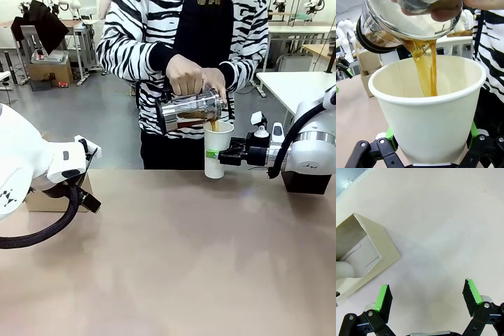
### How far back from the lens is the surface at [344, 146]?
about 0.278 m

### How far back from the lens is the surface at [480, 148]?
about 0.078 m

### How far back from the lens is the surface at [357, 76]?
about 0.779 m

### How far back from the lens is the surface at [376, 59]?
about 0.533 m

